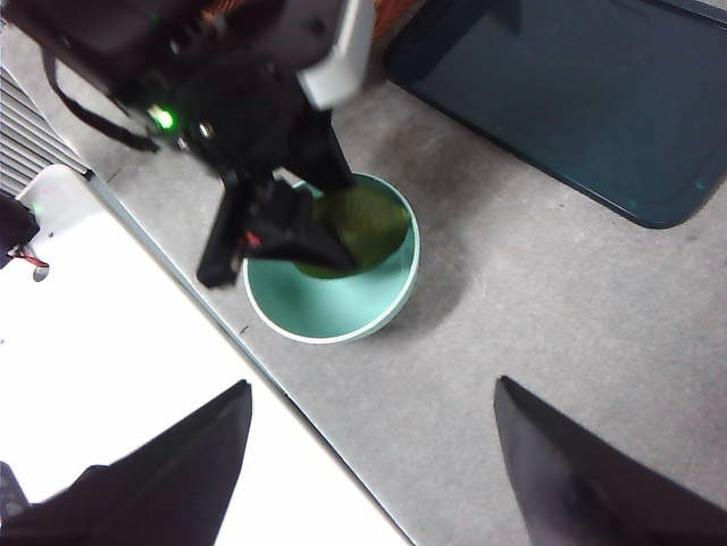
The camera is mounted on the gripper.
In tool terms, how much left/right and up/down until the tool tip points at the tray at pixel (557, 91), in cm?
13.6 to the right and 5.8 up
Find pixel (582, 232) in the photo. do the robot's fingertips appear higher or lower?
lower
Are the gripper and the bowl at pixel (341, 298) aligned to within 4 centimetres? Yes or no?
no
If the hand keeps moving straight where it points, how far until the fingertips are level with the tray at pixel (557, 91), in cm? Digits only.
29.8
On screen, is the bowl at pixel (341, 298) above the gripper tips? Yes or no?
yes
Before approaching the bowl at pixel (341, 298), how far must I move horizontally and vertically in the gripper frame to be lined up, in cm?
2.3 to the left and 7.9 down
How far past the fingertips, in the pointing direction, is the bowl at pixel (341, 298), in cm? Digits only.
23.2
